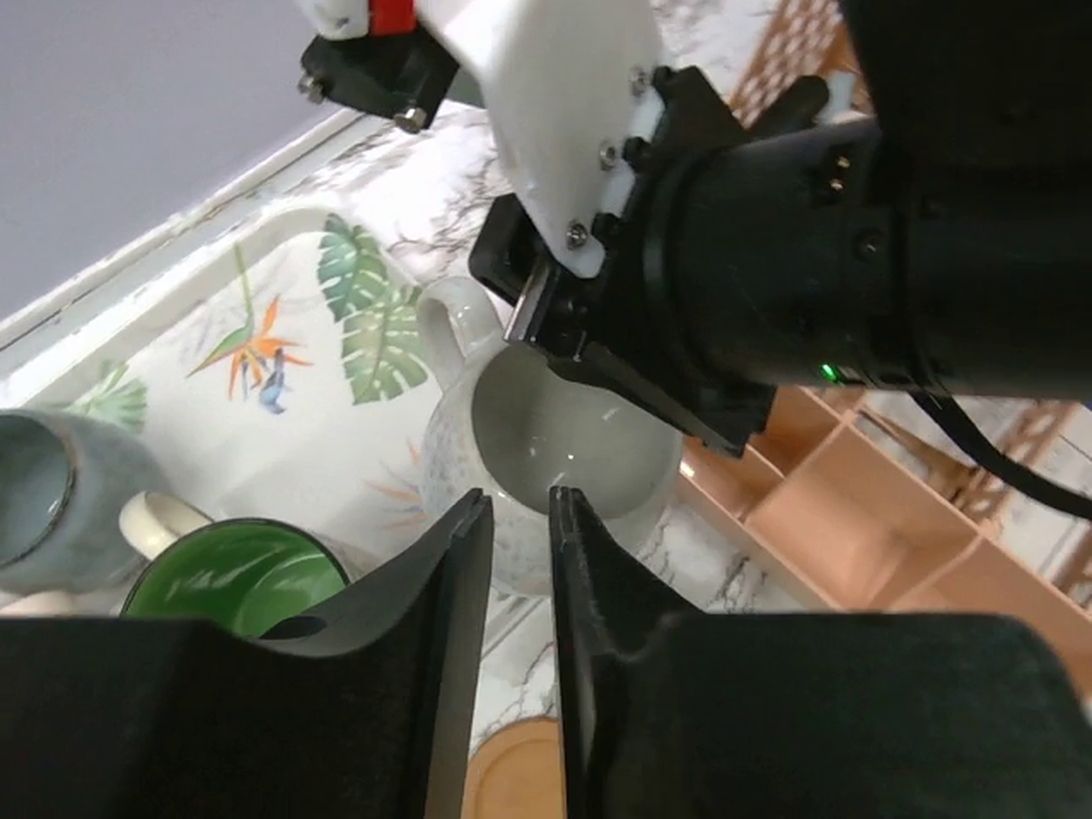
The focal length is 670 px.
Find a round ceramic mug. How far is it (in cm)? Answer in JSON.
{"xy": [244, 575], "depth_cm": 35.7}
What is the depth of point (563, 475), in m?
0.264
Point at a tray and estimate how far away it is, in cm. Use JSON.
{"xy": [270, 376], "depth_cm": 42.7}
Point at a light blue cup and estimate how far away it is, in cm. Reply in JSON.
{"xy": [70, 468], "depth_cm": 31.7}
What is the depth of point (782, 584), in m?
0.386
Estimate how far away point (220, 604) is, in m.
0.349
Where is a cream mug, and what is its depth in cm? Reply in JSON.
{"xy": [487, 413], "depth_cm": 23.3}
